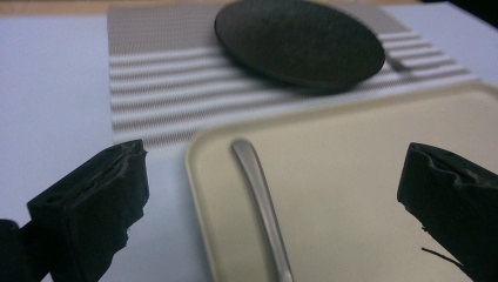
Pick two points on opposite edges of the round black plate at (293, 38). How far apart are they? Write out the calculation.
Actual size ~ 20.1 cm
Opposite edges: (215, 25), (384, 59)
Size in the image = sqrt((384 - 215)**2 + (59 - 25)**2) = 172 px
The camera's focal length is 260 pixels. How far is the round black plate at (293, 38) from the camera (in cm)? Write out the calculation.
Distance = focal length * actual size / size in the image = 260 * 20.1 / 172 = 30.4 cm
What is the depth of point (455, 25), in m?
0.447
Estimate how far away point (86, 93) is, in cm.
23.6
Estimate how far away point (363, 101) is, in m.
0.254
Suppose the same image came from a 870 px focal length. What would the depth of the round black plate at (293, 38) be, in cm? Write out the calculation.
Distance = focal length * actual size / size in the image = 870 * 20.1 / 172 = 101.7 cm
